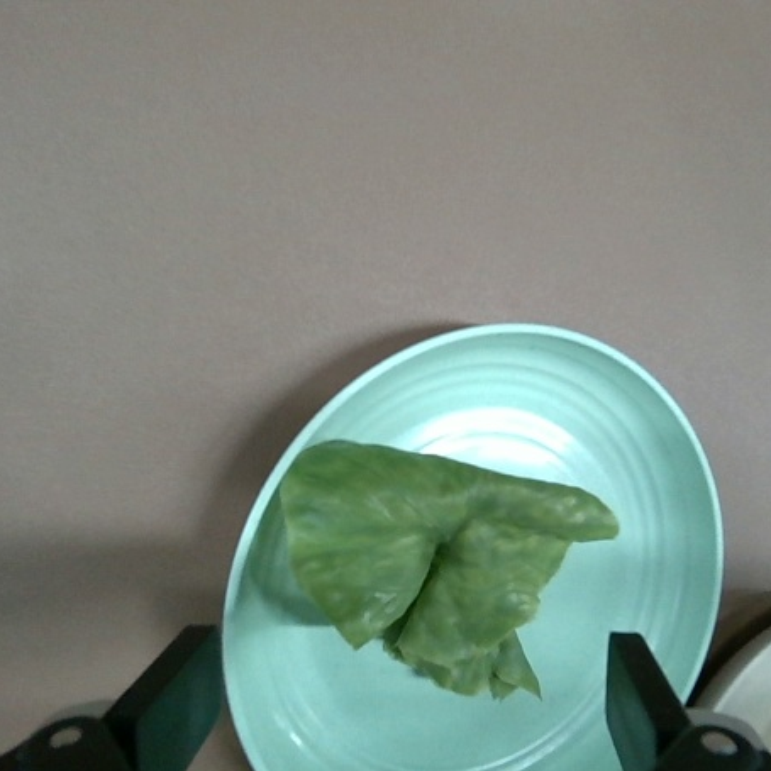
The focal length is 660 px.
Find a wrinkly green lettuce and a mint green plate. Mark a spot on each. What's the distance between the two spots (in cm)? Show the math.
Wrinkly green lettuce: pixel (426, 554), depth ≈ 22.8 cm
Mint green plate: pixel (343, 729), depth ≈ 23.3 cm
Difference in the image plane ≈ 7.0 cm
Depth difference = 23.3 - 22.8 = 0.5 cm
Straight-line distance = √(difference in the image plane² + depth difference²) = √(7.0² + 0.5²) = 7.0 cm
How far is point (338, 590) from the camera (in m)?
0.213
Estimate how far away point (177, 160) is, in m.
0.204
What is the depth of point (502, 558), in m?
0.232
